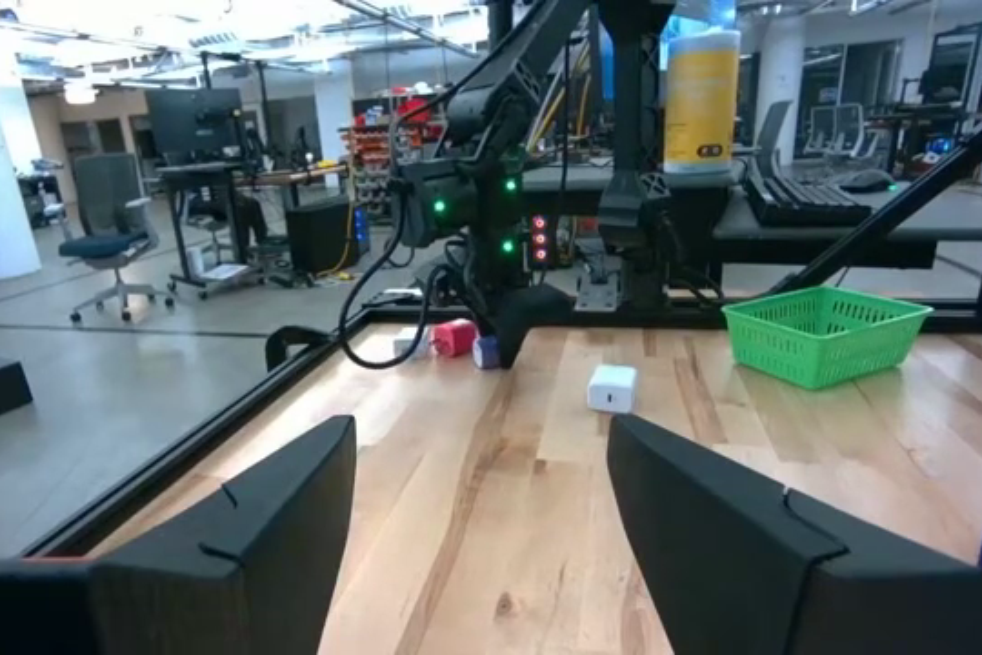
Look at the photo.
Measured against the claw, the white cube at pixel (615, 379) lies right.
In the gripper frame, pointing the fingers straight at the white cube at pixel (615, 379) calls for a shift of 0.150 m to the right and 0.161 m down.
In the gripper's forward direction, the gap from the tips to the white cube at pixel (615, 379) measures 0.380 m.
